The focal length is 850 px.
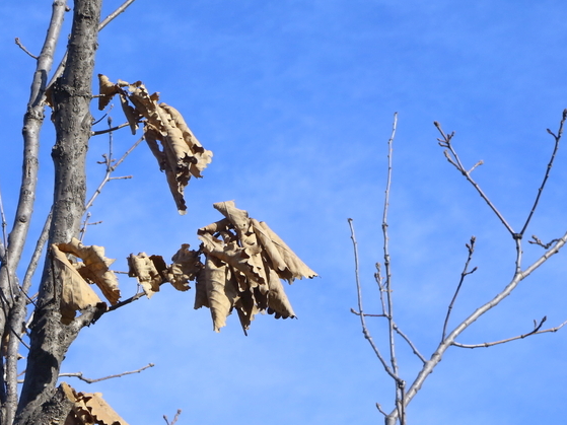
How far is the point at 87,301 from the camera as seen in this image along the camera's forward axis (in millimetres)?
2623

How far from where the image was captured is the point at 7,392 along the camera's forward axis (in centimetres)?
292

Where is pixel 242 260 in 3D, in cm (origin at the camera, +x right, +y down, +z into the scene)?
(-13, 16, 278)

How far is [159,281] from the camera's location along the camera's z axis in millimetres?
2810

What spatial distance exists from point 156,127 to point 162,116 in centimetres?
5

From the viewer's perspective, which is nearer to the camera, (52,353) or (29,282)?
(52,353)

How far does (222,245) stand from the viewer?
9.27ft

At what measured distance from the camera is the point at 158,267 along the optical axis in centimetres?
283

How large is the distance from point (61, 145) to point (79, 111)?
0.48 feet

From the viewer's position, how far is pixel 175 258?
2862mm

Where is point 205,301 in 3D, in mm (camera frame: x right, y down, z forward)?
(-255, 290, 2766)

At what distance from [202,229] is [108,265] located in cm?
34

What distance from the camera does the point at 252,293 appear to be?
2809 mm

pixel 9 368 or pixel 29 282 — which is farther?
pixel 29 282

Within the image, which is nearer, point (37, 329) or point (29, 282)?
point (37, 329)

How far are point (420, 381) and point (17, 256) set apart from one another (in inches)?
62.4

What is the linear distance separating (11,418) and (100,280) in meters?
0.58

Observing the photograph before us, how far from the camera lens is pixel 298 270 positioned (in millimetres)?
2892

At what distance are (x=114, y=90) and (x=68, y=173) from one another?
14.5 inches

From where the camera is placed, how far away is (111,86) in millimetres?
3196

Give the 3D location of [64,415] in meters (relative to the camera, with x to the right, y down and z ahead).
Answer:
(-0.70, 0.64, 2.69)
